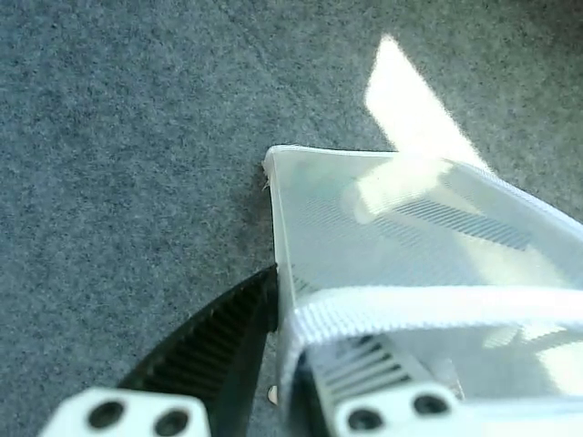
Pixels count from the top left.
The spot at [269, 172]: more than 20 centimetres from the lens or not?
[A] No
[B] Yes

B

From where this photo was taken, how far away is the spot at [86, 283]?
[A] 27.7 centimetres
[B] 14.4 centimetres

A

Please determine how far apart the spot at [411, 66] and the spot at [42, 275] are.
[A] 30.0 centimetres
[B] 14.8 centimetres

A

